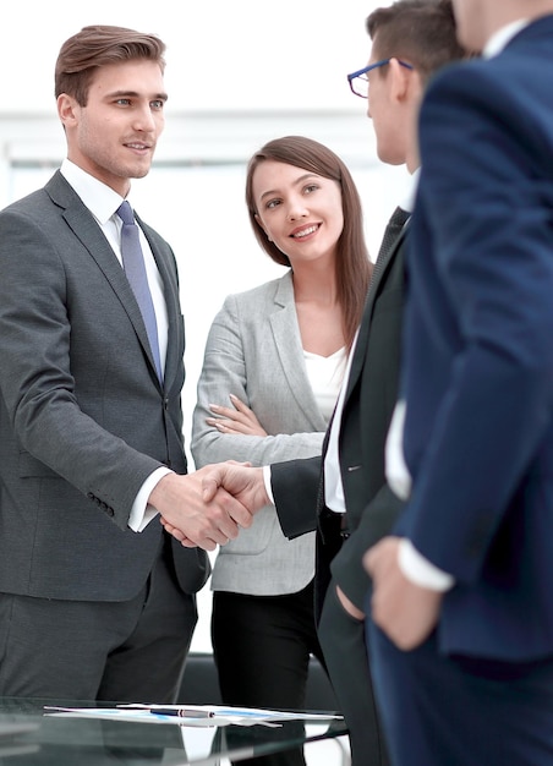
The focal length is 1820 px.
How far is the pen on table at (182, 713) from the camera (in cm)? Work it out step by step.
Edges: (149, 711), (214, 714)
Real size ≈ 8.8 cm
Size in the image = √((214 − 149)² + (714 − 711)²) = 65 px
Depth = focal length × real size / size in the image = 1820 × 8.8 / 65 = 246.4 cm
